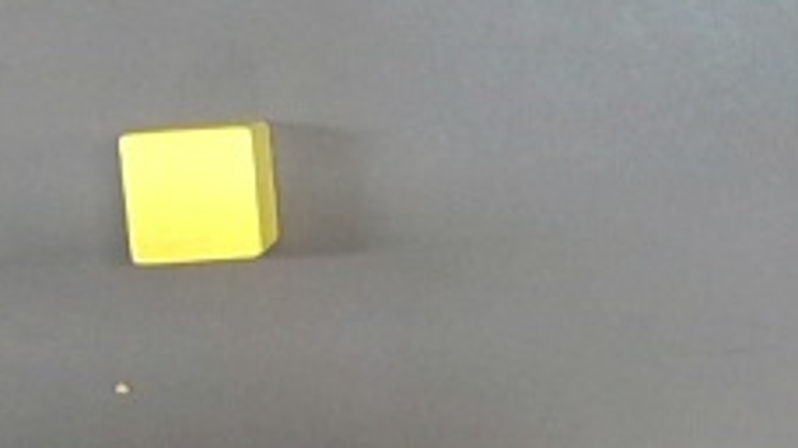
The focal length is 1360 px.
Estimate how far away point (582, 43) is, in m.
0.544
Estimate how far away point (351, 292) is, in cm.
56.4
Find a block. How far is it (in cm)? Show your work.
Pixel: (201, 183)
Edges: (194, 130), (204, 260)
Size in the image = √((204 - 194)² + (260 - 130)²) = 130 px
Physical size ≈ 4.7 cm
Depth = focal length · physical size / size in the image = 1360 · 4.7 / 130 = 49.2 cm
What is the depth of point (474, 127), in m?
0.551
